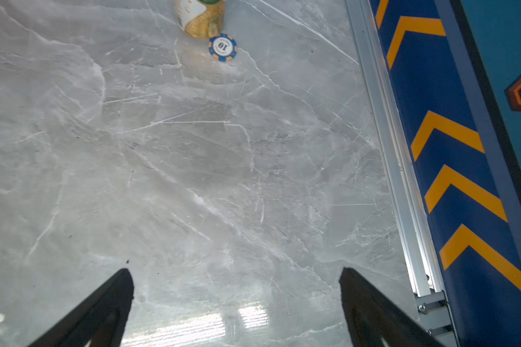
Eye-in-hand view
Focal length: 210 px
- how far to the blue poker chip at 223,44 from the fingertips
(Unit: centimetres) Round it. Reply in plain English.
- The straight-line distance between the gripper tips and the blue poker chip at 223,44 is 29 centimetres.
